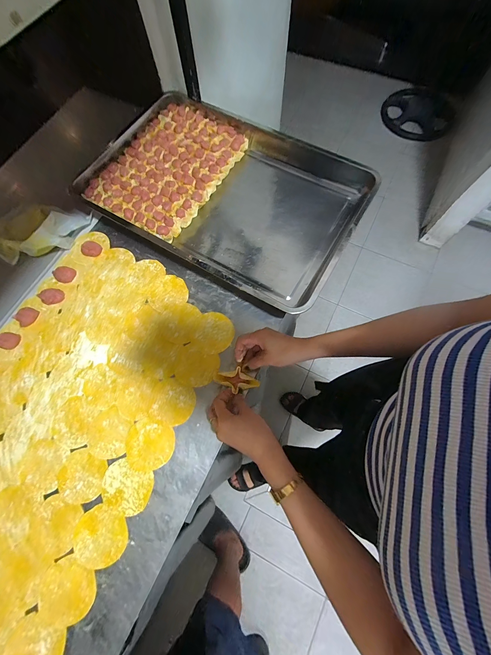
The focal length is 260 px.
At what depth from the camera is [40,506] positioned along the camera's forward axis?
41.1 centimetres

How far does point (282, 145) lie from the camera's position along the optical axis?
23.60 inches

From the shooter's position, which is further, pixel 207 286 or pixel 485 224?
pixel 485 224

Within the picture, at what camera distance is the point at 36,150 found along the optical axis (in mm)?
714

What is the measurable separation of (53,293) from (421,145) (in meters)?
2.168

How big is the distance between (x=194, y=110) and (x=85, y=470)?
0.825 metres

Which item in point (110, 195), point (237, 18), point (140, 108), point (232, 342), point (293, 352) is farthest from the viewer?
point (237, 18)

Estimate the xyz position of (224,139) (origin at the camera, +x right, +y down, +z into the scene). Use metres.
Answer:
(-0.051, -0.457, 0.624)

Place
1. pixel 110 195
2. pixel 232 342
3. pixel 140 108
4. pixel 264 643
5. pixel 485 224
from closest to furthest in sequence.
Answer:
pixel 232 342 < pixel 110 195 < pixel 140 108 < pixel 264 643 < pixel 485 224

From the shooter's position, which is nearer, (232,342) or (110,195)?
(232,342)

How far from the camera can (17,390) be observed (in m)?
0.468

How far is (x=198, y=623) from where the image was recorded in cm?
64.7

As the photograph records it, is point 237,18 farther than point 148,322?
Yes

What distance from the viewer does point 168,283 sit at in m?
0.533

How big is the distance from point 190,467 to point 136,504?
0.099 metres

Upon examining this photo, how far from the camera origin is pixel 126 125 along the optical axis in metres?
0.707

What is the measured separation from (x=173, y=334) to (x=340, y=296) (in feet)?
3.747

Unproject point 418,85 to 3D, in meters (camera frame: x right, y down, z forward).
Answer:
(1.193, -1.666, 1.768)

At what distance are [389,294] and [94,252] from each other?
1424 millimetres

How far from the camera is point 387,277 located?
4.730 ft

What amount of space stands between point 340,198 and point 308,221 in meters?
0.101

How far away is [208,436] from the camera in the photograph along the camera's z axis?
0.442 m

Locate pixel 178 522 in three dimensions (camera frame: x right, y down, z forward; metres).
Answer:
(-0.104, 0.305, 0.401)
